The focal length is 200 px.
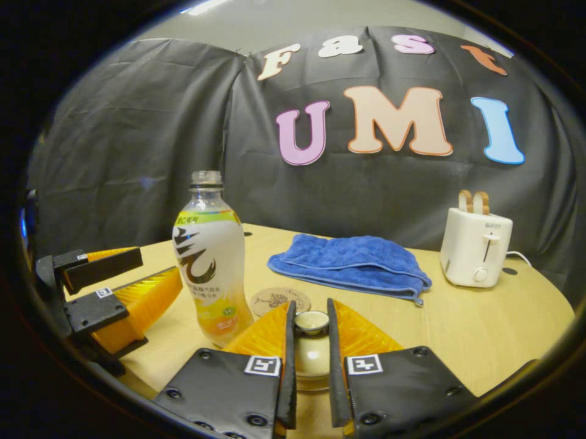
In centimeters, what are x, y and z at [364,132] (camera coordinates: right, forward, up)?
(25.3, 62.0, 37.1)

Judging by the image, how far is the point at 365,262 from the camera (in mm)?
346

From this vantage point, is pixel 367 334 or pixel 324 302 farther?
pixel 324 302

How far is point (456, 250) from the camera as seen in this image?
28.6 centimetres

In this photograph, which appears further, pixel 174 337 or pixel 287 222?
pixel 287 222

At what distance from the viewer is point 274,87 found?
0.844 meters

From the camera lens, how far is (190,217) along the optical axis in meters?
0.134

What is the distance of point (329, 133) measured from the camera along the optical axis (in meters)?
0.704

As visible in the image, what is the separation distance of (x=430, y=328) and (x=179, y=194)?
1132 millimetres

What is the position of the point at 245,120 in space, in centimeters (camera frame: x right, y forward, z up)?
(-29.8, 99.3, 66.0)

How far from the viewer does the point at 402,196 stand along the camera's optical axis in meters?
0.580

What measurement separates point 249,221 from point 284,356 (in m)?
1.007

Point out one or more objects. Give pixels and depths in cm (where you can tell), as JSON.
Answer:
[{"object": "white toaster", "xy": [476, 247], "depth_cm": 23.9}, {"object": "bottle", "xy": [211, 262], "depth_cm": 13.6}, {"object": "round coaster", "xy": [280, 300]}, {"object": "folded blue towel", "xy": [349, 258], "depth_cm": 37.9}, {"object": "cream teacup lid", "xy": [311, 356], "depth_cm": 8.7}]

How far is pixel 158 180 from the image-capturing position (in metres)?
0.825

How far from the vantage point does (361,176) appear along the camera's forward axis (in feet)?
2.160

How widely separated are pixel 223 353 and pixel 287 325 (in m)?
0.049

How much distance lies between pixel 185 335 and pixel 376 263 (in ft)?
1.142

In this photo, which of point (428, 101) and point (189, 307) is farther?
point (428, 101)
